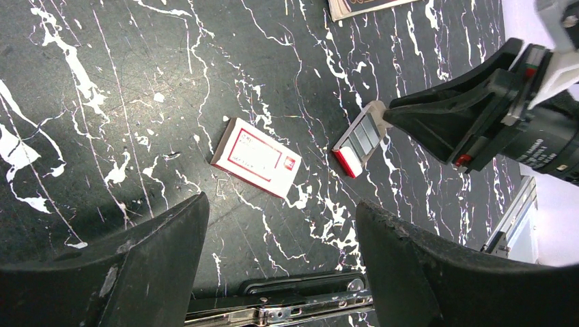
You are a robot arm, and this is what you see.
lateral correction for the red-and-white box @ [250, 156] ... left
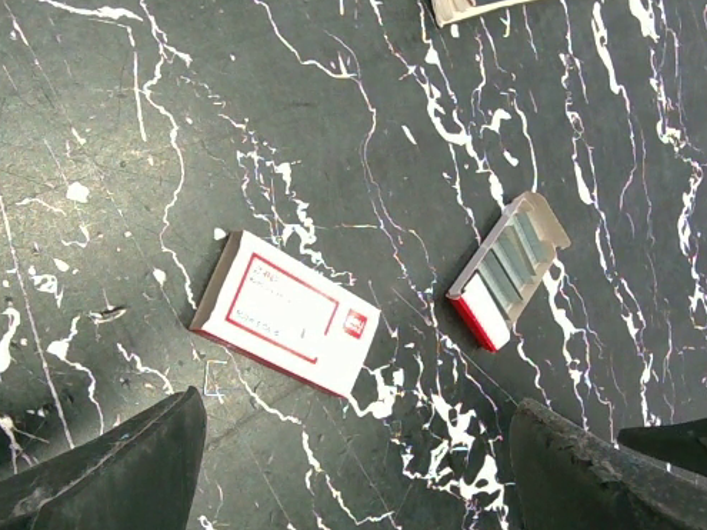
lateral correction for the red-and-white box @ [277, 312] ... left
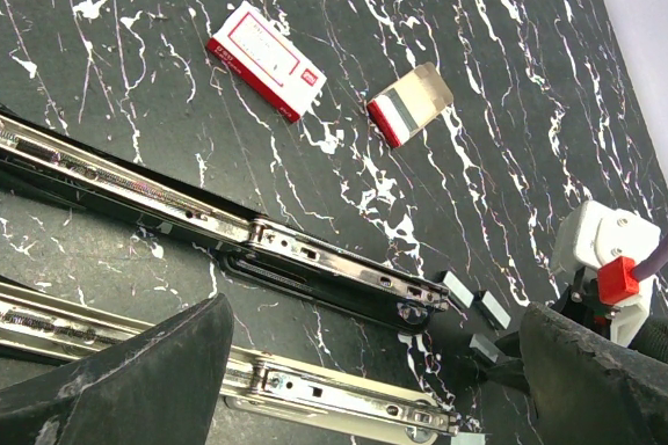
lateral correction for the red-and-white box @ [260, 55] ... left
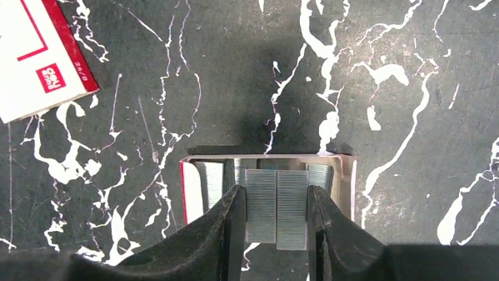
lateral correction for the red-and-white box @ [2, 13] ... left
